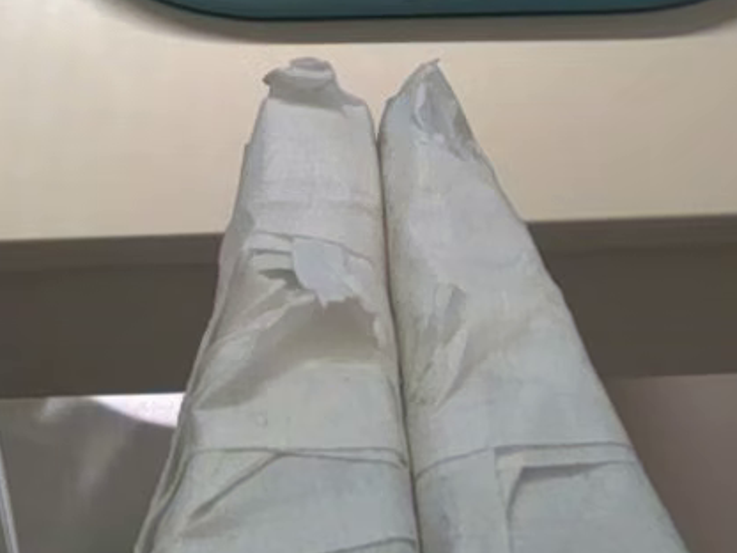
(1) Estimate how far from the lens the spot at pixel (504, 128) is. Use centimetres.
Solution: 45.2 cm, roughly.
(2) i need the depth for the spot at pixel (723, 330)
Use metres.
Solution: Looks like 0.481 m.
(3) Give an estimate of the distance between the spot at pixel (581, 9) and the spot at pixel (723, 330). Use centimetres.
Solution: Roughly 15.0 cm in a straight line.
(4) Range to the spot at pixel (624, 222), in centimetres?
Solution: It's about 42.3 cm away.
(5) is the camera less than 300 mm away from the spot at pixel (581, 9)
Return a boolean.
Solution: false
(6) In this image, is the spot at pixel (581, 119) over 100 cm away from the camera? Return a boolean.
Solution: false
